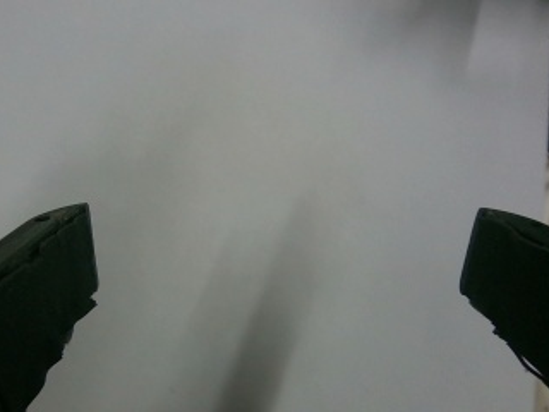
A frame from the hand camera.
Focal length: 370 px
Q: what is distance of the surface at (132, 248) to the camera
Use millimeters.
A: Approx. 156mm
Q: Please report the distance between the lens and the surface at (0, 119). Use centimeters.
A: Approx. 16.2cm
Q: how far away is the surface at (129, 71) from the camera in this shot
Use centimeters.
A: Approx. 18.7cm
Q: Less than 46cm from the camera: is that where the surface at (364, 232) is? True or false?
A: True
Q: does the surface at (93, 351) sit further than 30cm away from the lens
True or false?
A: False
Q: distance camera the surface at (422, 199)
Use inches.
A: Approx. 7.9in
